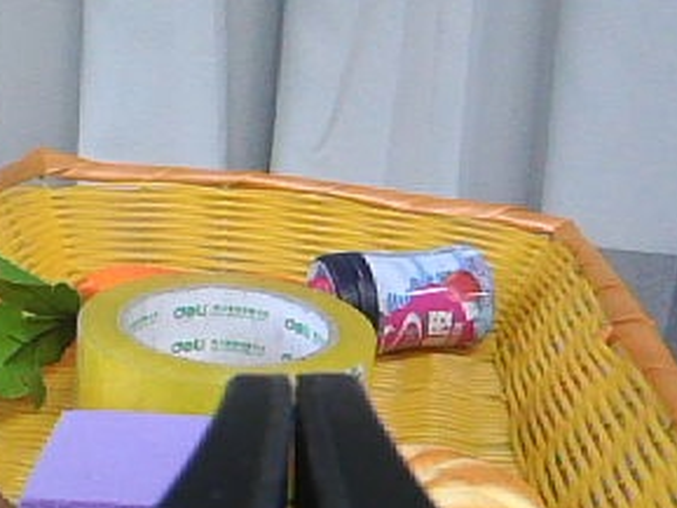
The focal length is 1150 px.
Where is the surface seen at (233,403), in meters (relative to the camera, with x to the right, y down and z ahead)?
(-0.009, 0.013, 0.104)

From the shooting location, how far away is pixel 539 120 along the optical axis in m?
0.766

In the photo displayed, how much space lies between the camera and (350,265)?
1.705ft

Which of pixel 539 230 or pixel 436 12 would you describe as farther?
pixel 436 12

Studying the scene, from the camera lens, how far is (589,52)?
727mm

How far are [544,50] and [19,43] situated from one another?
13.73 inches

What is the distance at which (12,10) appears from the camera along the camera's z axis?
75.4 cm

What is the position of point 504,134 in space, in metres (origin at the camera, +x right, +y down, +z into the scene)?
(0.111, -0.080, 0.771)

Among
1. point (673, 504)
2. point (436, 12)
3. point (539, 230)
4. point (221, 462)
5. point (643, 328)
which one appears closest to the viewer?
point (221, 462)

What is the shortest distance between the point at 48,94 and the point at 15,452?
412mm

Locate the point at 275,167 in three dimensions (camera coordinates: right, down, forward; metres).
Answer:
(-0.042, -0.057, 0.760)

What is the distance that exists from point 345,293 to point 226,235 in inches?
3.95

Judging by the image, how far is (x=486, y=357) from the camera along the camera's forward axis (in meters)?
0.549

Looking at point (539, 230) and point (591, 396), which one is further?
point (539, 230)

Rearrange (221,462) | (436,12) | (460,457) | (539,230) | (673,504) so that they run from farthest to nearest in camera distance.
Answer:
1. (436,12)
2. (539,230)
3. (460,457)
4. (673,504)
5. (221,462)

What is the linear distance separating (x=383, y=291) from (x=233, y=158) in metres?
0.289

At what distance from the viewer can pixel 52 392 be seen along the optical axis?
18.21 inches

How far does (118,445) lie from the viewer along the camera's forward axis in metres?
0.294

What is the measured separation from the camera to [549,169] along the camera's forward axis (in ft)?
2.481

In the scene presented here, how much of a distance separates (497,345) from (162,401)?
0.222 metres

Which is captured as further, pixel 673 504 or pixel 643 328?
pixel 643 328

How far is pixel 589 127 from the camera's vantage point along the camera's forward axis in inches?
29.30

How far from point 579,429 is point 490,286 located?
0.129m
